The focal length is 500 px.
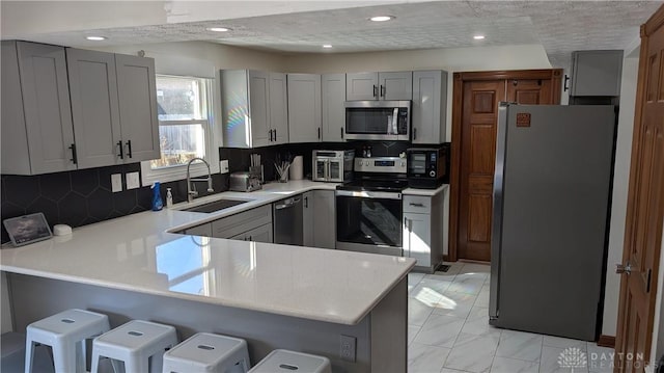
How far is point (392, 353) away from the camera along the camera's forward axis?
2371 millimetres

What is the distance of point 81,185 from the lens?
3.33 metres

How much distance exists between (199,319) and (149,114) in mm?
1597

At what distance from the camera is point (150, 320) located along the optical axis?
2.59 meters

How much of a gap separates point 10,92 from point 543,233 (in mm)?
3431

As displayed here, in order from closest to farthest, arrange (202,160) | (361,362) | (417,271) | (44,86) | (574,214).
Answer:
(361,362), (44,86), (574,214), (202,160), (417,271)

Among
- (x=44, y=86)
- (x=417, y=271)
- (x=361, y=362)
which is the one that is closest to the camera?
(x=361, y=362)

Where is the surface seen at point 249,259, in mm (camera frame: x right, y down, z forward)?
(-427, 376, 2588)

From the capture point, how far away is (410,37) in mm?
4402

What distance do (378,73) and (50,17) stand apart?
3.31 m

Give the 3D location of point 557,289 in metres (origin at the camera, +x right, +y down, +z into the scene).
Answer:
(1.62, 0.74, 3.60)

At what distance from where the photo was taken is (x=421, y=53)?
5.23 m

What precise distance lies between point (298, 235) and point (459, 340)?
6.43 feet

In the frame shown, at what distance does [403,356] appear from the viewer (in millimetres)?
2449

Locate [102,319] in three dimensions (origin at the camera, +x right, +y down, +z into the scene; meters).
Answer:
(-1.16, 0.67, 2.53)

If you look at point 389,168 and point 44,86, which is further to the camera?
point 389,168

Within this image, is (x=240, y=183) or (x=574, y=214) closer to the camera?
(x=574, y=214)

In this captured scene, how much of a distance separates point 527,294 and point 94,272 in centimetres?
290

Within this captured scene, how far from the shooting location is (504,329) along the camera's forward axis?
3764 mm

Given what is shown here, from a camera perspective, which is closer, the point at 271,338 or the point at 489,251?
the point at 271,338

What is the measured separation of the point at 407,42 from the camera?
466 centimetres

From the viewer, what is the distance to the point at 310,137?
549 cm

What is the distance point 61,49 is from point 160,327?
1.65 m
